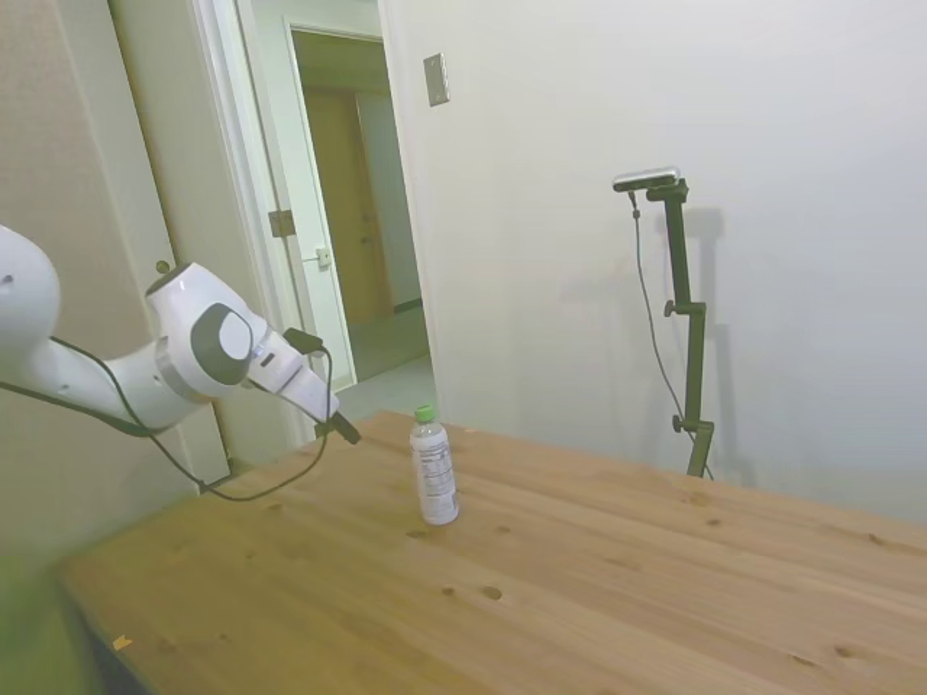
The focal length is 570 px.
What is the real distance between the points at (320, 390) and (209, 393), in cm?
14.7
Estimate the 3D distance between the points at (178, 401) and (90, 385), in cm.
8.8
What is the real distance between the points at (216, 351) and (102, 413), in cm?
14.9
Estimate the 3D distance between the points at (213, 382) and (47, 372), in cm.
15.3
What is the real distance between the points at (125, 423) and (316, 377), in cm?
22.3
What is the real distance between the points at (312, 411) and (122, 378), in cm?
22.1
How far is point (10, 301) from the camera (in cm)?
45.1
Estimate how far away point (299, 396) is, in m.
0.743
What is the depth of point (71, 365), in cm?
60.4
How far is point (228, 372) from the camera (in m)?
0.650
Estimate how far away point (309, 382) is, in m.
0.749
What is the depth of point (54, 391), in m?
0.584
